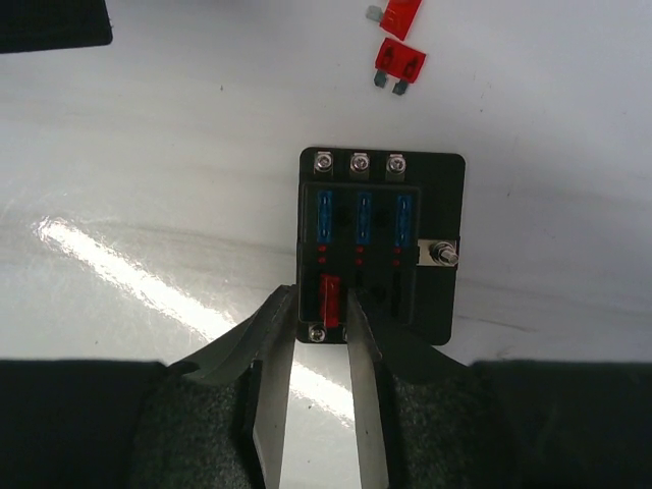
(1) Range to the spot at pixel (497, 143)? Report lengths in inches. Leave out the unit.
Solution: 6.9
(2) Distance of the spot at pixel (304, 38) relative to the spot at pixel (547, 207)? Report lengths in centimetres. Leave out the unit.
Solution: 13.0
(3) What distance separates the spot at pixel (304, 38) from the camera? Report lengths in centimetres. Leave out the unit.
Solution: 16.5
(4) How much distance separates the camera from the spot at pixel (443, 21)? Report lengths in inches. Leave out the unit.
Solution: 6.5
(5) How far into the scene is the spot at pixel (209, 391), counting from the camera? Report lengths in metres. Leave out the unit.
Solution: 0.042
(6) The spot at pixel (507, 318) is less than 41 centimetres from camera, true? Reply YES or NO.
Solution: YES.
